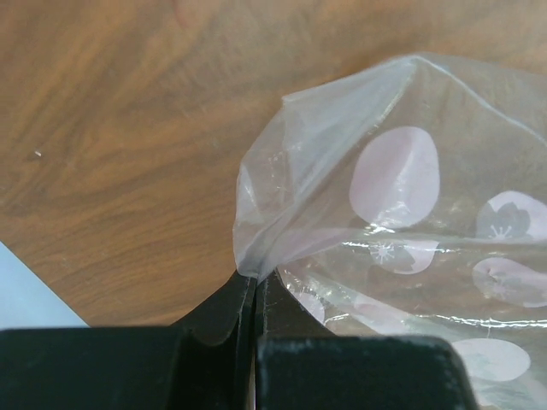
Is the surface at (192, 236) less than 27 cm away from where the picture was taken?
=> Yep
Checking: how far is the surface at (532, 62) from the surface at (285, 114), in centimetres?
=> I get 9.9 cm.
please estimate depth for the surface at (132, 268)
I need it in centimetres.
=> It's roughly 23.9 cm from the lens.
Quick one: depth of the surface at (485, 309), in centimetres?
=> It's about 18.8 cm away.
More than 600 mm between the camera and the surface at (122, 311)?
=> Nope
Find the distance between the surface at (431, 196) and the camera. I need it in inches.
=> Around 6.5 in.
